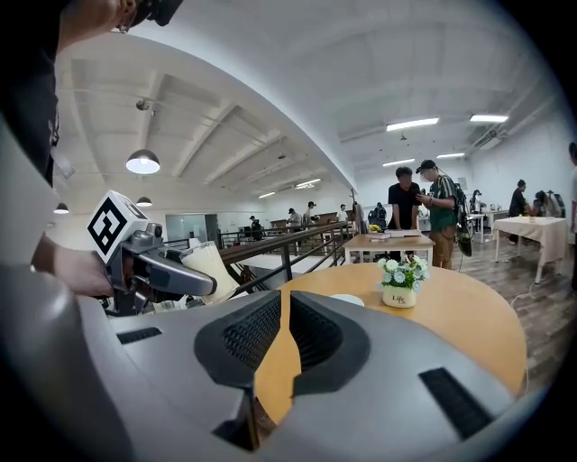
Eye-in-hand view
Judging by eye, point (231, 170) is 16.8 feet from the camera.
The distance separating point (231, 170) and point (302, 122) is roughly 14.8 feet.
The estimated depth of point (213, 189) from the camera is 20.6 feet.
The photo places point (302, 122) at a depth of 4.8 feet.
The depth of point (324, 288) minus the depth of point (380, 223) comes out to -6.9 feet.
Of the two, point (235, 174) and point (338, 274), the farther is point (235, 174).
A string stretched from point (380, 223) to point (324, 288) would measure 9.4 feet.
